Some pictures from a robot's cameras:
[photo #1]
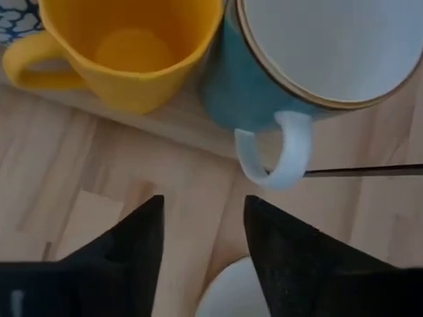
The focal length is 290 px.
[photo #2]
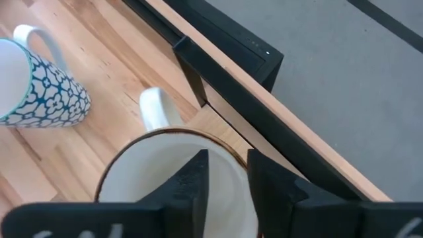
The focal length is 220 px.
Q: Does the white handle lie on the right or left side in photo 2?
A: left
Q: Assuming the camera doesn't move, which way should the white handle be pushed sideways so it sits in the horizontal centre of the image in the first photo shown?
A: left
